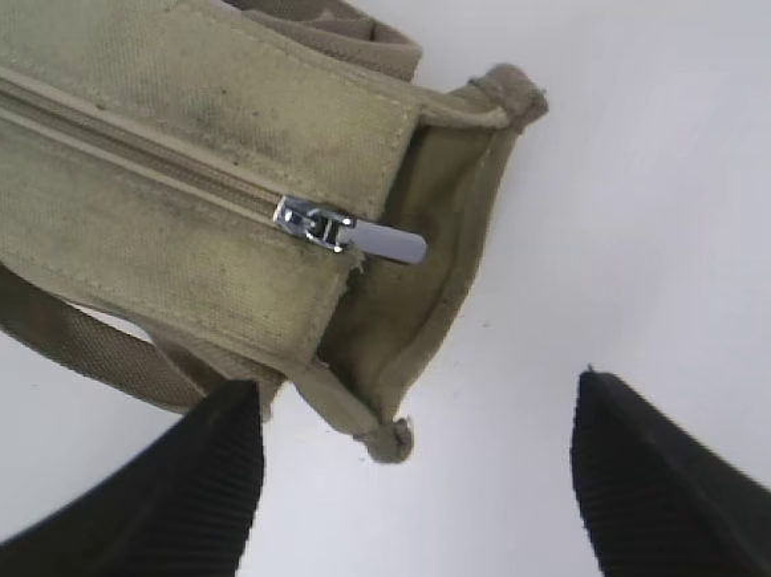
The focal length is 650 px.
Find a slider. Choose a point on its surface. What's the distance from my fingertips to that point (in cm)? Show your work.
Where the fingertips would meet: at (418, 430), depth ≈ 12.1 cm
Slider: at (315, 222), depth ≈ 18.0 cm
Ahead = object depth - fingertip depth = 18.0 - 12.1 = 5.9 cm
Right of the fingertips ≈ -2.9 cm
Down from the fingertips ≈ -4.5 cm
Distance = √(ahead² + right² + down²) = √(5.9² + (-2.9)² + (-4.5)²) = 8.0 cm
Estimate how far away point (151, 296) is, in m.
0.183
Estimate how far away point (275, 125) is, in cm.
18.3
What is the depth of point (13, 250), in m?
0.181
